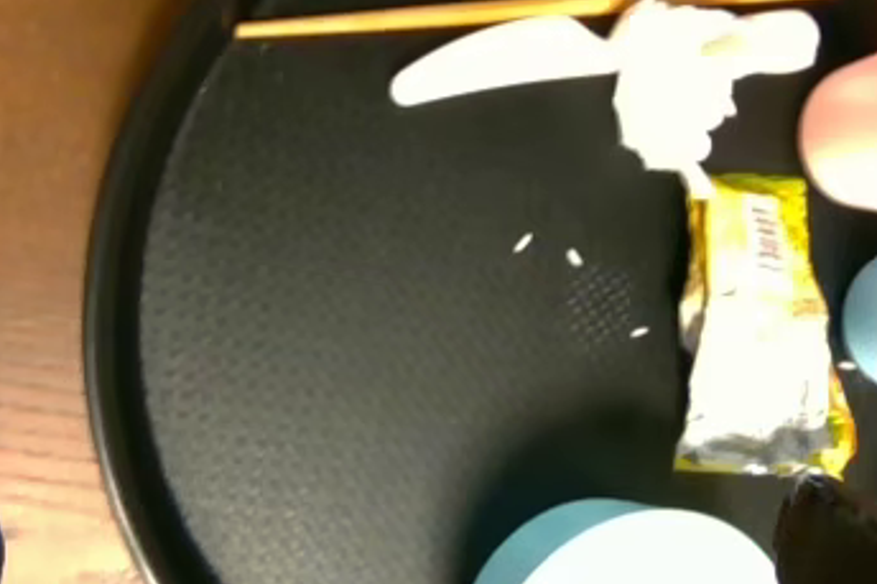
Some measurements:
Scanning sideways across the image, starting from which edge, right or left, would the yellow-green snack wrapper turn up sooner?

right

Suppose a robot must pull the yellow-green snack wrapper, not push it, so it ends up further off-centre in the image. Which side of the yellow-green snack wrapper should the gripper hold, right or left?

right

